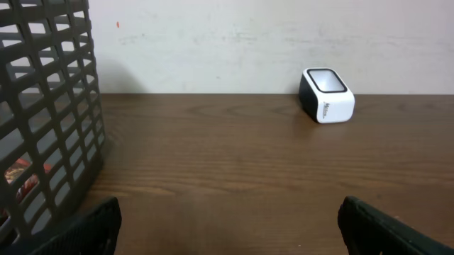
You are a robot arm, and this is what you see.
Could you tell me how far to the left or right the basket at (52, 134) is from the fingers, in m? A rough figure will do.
Around 0.18 m left.

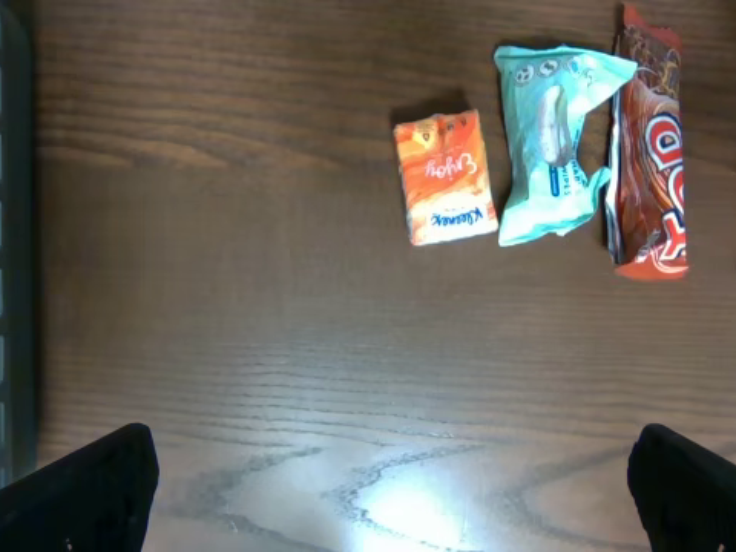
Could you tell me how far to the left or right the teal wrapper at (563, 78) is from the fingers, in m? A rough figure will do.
Around 0.10 m right.

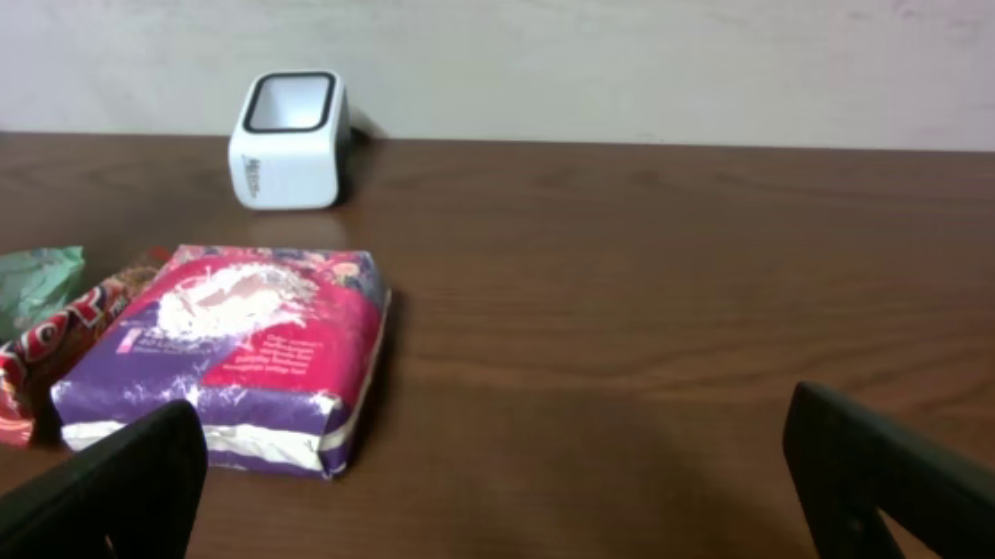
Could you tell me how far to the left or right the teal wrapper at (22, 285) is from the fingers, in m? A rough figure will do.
Around 0.28 m left.

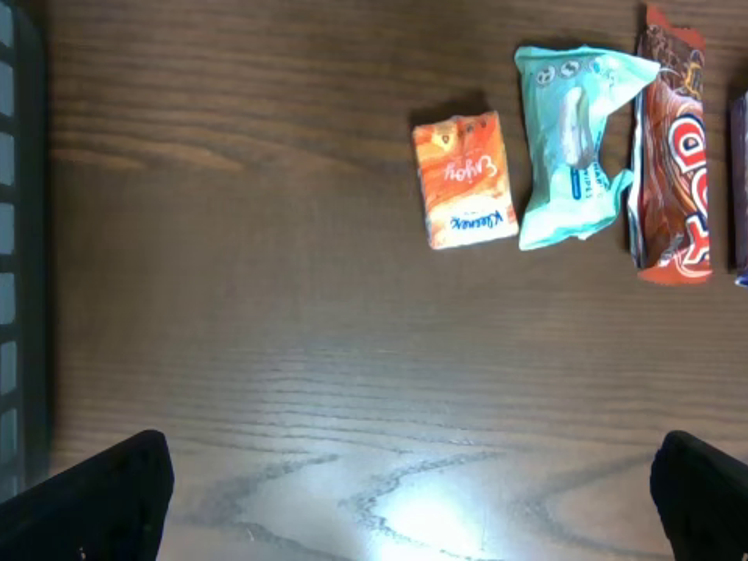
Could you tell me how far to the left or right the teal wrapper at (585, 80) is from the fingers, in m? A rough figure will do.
Around 0.10 m right.

